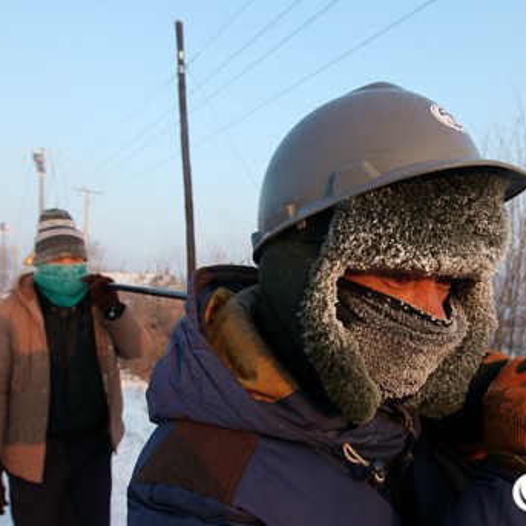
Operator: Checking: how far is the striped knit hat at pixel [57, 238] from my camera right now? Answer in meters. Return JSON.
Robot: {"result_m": 3.00}
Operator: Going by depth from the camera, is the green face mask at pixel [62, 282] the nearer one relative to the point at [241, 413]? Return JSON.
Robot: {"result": false}
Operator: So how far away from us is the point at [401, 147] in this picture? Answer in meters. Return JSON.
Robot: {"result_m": 1.32}
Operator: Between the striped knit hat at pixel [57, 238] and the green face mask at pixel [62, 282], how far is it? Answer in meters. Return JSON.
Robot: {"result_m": 0.27}
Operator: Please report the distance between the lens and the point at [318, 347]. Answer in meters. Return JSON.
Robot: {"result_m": 1.24}
